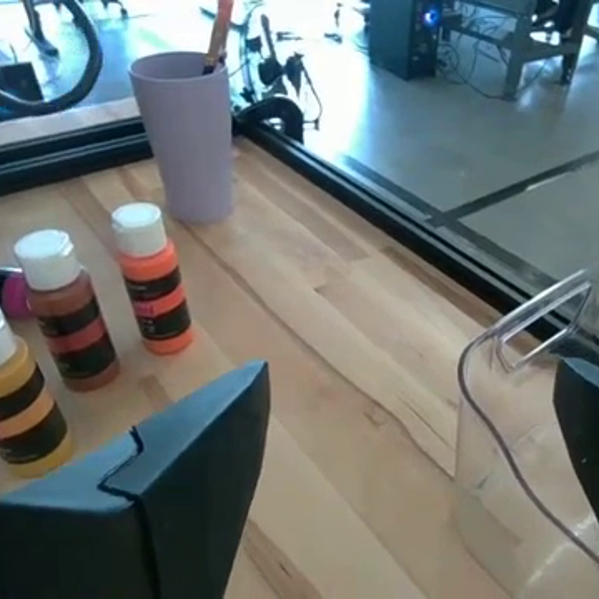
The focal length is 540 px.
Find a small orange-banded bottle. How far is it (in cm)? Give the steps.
Pixel: (147, 257)
Opposite edges: (127, 285), (178, 270)
Size in the image = √((178 - 127)² + (285 - 270)²) = 53 px
Real size ≈ 3.1 cm
Distance = focal length × real size / size in the image = 540 × 3.1 / 53 = 31.6 cm
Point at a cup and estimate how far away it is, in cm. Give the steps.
Pixel: (183, 97)
Opposite edges: (172, 51), (215, 221)
Size in the image = √((215 - 172)² + (221 - 51)²) = 175 px
Real size ≈ 14.7 cm
Distance = focal length × real size / size in the image = 540 × 14.7 / 175 = 45.4 cm
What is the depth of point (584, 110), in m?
3.113
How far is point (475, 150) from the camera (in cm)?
265.0
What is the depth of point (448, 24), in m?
3.397
